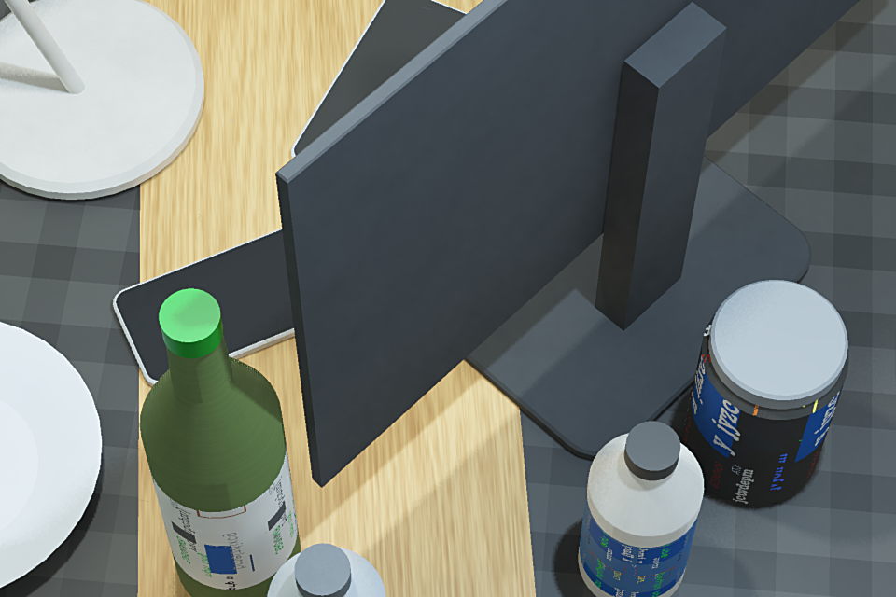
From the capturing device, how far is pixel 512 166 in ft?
3.889

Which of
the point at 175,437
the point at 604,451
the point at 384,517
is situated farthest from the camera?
the point at 384,517

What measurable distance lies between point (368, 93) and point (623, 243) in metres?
0.257

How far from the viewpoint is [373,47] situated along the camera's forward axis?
1541mm

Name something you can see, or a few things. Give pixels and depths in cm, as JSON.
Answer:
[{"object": "jar", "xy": [765, 391], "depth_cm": 126.1}]

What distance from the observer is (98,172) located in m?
1.479

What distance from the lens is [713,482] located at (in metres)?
1.371

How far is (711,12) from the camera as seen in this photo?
1261 millimetres

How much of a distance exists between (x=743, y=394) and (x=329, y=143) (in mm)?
363

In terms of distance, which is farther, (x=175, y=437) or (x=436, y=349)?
(x=436, y=349)

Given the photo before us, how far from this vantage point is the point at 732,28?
1.303 meters

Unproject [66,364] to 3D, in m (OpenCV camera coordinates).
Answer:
(-0.238, 0.041, 1.404)

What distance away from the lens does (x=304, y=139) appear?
150.4 cm

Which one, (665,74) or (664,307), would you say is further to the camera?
(664,307)

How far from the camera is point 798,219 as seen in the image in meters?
1.484

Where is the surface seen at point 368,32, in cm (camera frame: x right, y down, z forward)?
(-5.5, -18.3, 154.7)

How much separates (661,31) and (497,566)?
35.1 cm

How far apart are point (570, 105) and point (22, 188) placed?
454mm
